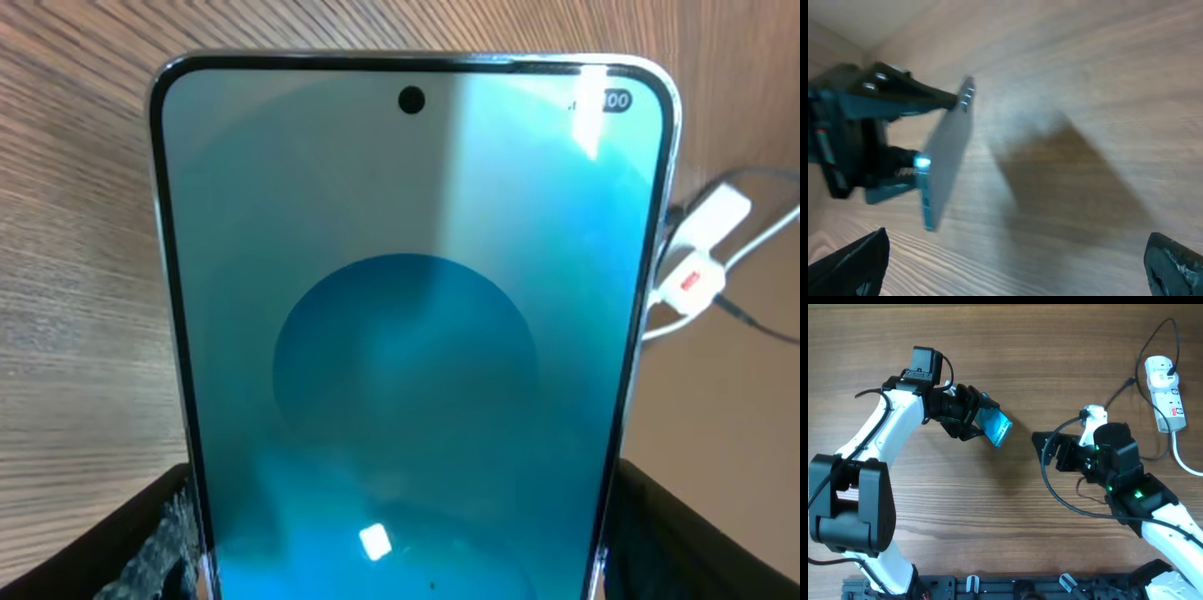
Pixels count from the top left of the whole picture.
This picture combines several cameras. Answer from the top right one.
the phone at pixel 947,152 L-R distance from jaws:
5.1 centimetres left
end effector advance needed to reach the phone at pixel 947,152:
10.3 centimetres
